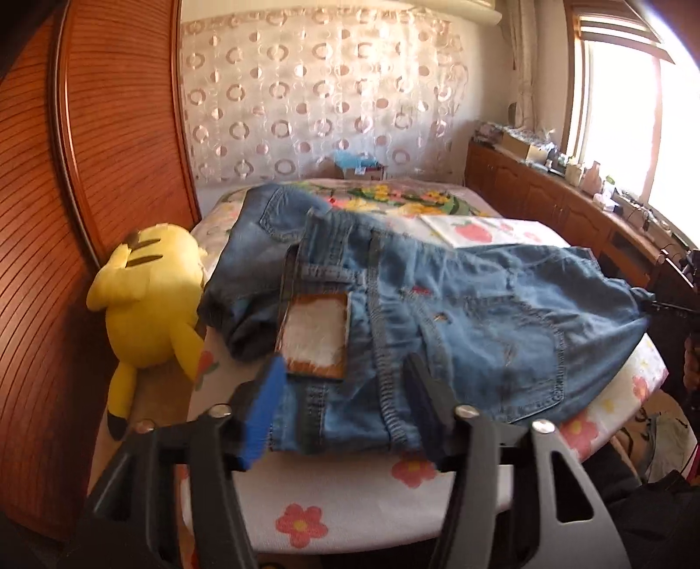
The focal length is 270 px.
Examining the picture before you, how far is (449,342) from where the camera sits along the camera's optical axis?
0.20 meters

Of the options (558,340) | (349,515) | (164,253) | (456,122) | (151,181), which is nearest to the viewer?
(349,515)

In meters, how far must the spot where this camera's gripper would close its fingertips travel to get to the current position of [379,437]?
0.06

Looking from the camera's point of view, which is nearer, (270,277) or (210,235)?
(270,277)

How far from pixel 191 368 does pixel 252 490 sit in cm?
28.2

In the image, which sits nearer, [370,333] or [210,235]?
[370,333]

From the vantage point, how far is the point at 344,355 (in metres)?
0.19

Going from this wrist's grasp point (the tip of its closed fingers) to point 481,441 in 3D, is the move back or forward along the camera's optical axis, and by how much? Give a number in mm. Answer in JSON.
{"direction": "back", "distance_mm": 73}

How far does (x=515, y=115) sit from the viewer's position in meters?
1.48

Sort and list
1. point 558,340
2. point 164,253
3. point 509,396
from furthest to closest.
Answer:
point 164,253 → point 558,340 → point 509,396

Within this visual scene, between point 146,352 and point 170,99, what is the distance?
3.281ft

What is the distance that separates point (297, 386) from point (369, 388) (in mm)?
48

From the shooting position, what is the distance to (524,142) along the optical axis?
130.2 centimetres

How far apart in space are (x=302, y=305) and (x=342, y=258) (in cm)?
5.5

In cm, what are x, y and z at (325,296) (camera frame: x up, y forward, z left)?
(0.0, 21.3, 1.3)

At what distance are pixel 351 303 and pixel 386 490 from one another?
0.14 m

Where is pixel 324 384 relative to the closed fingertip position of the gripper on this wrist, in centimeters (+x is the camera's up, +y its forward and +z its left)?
(-2.4, 4.3, 1.1)

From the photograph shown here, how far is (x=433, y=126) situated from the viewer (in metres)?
1.72

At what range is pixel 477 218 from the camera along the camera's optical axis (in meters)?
0.49

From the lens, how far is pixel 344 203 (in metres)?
1.15

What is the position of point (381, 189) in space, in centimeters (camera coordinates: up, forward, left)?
(54.9, 131.5, -20.0)

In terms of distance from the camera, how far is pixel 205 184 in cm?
181.3

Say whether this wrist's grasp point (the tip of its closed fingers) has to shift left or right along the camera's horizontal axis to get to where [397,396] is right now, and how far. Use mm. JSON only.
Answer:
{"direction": "right", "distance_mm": 36}

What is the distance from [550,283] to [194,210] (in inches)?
51.31

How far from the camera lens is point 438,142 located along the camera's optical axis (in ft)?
5.96

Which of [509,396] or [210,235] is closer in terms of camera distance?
[509,396]

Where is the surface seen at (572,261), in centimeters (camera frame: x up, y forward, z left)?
(5.6, 32.4, -37.9)
